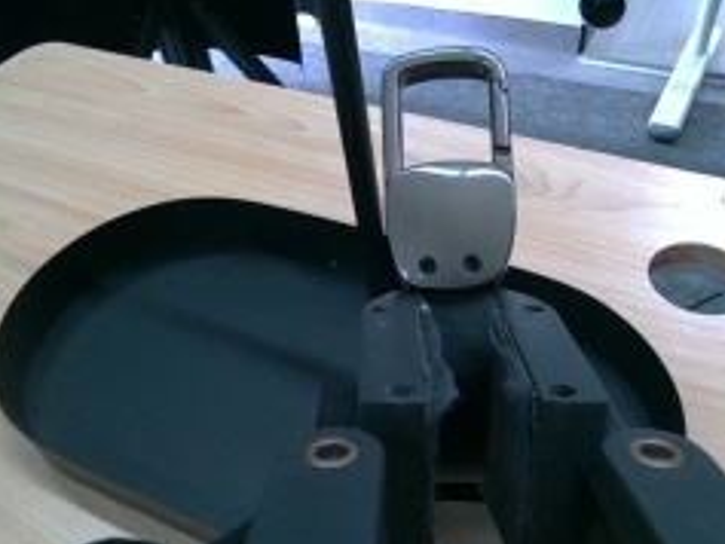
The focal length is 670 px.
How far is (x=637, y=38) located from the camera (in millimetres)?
1769

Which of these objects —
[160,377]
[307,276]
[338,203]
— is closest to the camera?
[160,377]

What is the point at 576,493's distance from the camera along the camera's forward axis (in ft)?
0.238

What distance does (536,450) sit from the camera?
7.1 cm

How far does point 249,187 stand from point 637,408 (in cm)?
25.6

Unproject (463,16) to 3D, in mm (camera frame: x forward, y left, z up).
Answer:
(1861, -281, 704)

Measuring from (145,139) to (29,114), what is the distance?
10.5cm

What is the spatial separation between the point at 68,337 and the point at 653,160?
138.5 cm

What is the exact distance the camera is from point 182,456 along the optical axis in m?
0.279

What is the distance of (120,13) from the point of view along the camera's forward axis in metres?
1.478

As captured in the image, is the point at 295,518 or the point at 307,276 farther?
the point at 307,276

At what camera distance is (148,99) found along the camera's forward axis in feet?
1.638

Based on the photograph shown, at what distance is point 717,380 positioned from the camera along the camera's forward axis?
0.278 m

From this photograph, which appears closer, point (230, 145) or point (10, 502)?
point (10, 502)

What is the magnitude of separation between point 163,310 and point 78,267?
4.8cm

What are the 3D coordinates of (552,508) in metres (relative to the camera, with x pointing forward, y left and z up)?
(0.073, -0.022, -0.027)

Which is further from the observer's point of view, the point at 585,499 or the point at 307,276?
the point at 307,276

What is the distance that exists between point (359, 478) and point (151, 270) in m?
0.317

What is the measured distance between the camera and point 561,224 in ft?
1.174

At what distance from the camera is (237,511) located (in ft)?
0.849

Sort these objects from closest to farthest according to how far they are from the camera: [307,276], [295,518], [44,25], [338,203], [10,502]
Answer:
1. [295,518]
2. [10,502]
3. [307,276]
4. [338,203]
5. [44,25]

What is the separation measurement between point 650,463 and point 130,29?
1.635 metres

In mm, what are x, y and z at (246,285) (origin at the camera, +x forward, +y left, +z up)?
(345, 59, -7)
